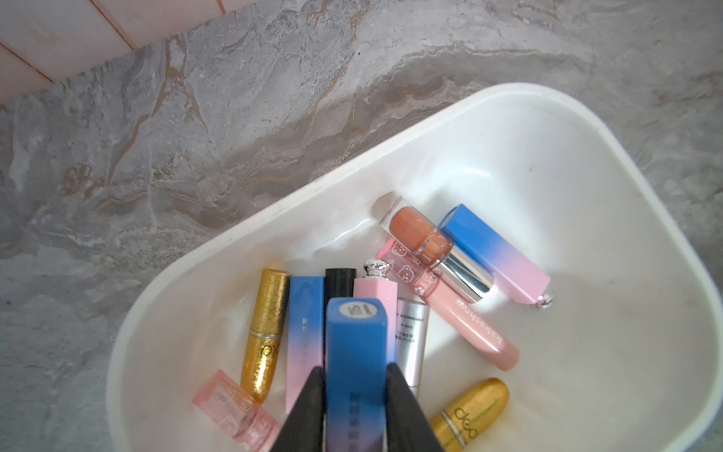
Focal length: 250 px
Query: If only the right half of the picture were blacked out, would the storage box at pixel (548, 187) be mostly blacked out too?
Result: yes
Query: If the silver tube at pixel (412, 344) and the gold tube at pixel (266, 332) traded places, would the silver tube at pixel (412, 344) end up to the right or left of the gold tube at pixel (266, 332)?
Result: left
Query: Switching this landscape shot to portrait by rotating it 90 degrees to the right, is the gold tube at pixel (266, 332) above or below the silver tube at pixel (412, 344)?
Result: above
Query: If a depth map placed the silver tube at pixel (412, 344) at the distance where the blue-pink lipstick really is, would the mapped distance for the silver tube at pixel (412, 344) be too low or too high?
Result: too low
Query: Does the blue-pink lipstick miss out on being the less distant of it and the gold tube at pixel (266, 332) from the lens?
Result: no
